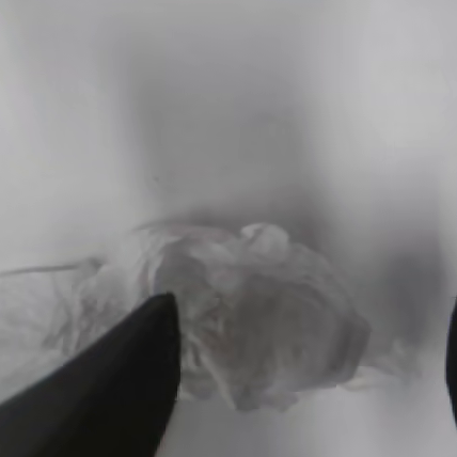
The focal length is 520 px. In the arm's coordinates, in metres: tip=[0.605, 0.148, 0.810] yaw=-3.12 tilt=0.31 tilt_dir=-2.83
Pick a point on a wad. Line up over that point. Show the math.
Wad: at (250, 320)
Spot straight below the gripper: (282, 283)
Gap right in the picture: about -0.009 m
Gap up in the picture: about -0.011 m
Picture right, in the arm's axes = (cos(yaw), sin(yaw)) = (cos(-3.12), sin(-3.12)) = (-1.000, -0.022)
Picture up, in the arm's axes = (-sin(yaw), cos(yaw)) = (0.022, -1.000)
Move = gap right * picture right + gap up * picture up = -0.009 * (-1.000, -0.022) + (-0.011) * (0.022, -1.000) = (0.009, 0.011) m
Goal = tip + move = (0.605, 0.148) + (0.009, 0.011) = (0.614, 0.159) m
Length of the move = sqrt(0.009^2 + 0.011^2) = 0.014 m
Already lined up (within 0.02 m)? 0.014 < 0.02, so yes
